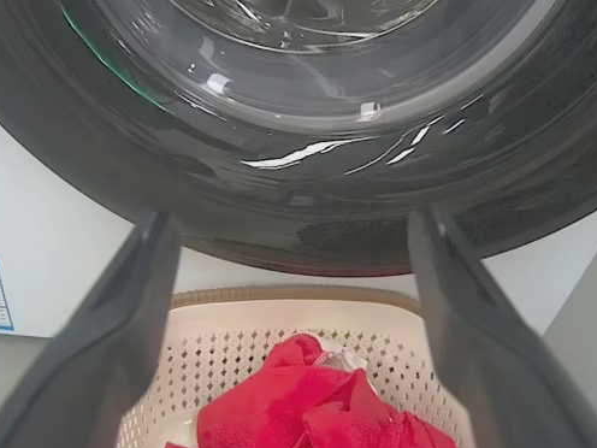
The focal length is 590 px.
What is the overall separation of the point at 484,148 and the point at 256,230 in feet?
0.540

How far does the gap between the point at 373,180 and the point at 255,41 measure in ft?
0.417

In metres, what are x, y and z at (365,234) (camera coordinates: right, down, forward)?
(0.047, 0.006, 0.411)

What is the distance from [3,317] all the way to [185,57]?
32.4cm

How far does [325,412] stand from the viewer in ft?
1.459

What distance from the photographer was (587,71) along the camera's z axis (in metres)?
0.342

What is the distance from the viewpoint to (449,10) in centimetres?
37.1

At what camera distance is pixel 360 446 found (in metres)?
0.431

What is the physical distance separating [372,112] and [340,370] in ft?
0.697

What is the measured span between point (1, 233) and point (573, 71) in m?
0.442

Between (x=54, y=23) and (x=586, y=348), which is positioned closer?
(x=54, y=23)

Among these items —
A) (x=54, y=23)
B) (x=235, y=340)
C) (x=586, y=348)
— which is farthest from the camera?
(x=586, y=348)

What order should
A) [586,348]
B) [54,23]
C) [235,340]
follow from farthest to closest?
[586,348], [235,340], [54,23]

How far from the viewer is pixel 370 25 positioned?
39.0cm

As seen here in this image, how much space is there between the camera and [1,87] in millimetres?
354

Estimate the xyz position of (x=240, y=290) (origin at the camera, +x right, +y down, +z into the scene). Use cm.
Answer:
(-4.8, 5.5, 50.5)

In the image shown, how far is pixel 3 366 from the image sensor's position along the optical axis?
0.566 metres

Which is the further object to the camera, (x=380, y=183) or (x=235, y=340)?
(x=235, y=340)

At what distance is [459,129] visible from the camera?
0.379 metres

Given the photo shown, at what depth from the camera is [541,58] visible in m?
0.349

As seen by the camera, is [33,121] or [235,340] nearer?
[33,121]

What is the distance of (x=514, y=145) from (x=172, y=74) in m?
0.230

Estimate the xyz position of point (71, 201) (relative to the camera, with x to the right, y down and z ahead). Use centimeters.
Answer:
(-17.5, -1.7, 45.6)
